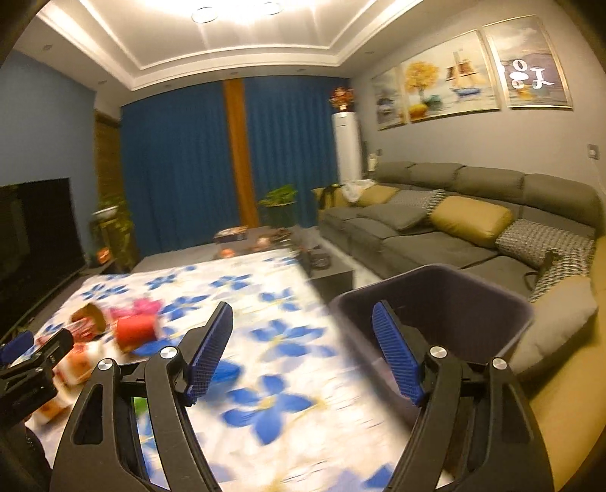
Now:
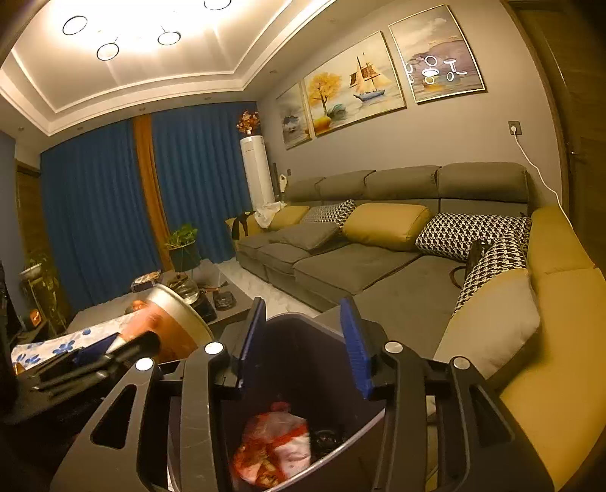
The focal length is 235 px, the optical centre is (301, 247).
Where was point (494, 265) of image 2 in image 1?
[565, 271]
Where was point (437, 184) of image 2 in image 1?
[522, 190]
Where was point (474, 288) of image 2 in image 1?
[547, 286]
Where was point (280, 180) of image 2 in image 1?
[369, 159]
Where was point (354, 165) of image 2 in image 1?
[445, 156]
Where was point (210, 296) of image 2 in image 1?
[305, 255]
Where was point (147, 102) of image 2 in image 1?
[239, 67]
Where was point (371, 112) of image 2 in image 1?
[466, 109]
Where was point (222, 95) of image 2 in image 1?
[316, 69]
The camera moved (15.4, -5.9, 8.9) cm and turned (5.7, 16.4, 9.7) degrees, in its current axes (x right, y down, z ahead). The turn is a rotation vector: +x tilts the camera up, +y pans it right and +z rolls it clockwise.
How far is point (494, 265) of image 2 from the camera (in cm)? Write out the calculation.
Same point in image 1: (565, 271)
Lens distortion: too large to triangulate
Depth ≈ 48.6 cm
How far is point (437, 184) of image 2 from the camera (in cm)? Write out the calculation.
Same point in image 1: (522, 190)
Lens distortion: too large to triangulate
Depth ≈ 134.9 cm
